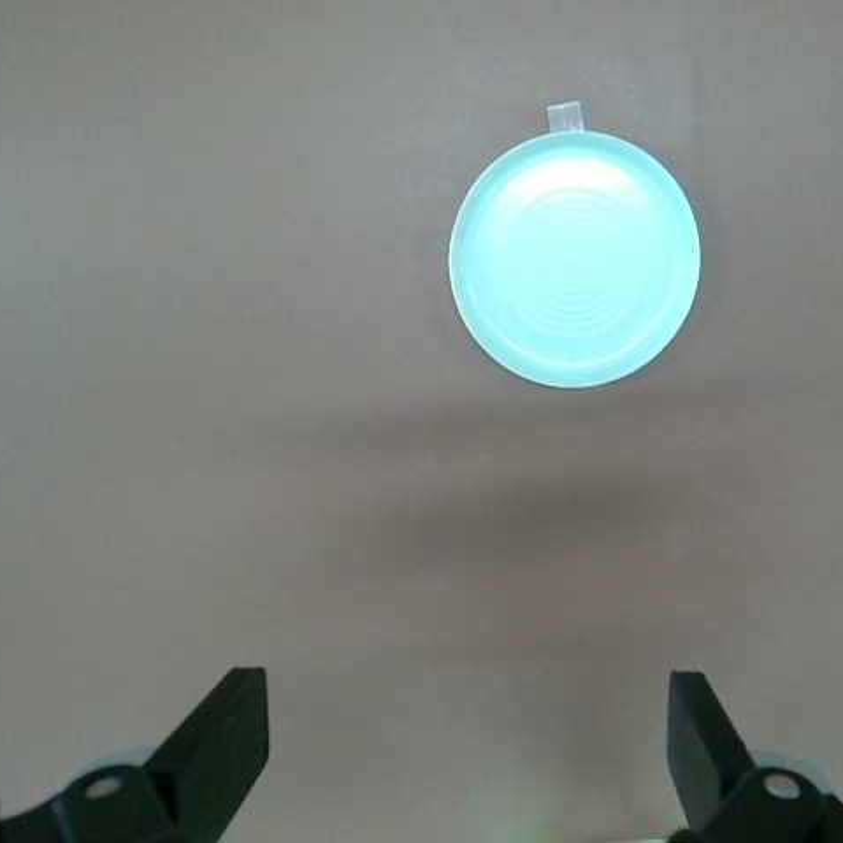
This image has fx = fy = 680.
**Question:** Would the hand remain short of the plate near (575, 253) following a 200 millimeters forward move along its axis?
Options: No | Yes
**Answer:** Yes

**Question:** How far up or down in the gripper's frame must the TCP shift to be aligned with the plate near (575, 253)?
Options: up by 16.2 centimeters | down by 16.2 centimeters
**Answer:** up by 16.2 centimeters

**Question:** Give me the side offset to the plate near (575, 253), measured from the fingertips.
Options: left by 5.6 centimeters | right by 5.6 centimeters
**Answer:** right by 5.6 centimeters

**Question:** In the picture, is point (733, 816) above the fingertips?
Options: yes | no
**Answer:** no

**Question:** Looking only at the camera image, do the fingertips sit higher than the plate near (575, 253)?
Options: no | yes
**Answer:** no

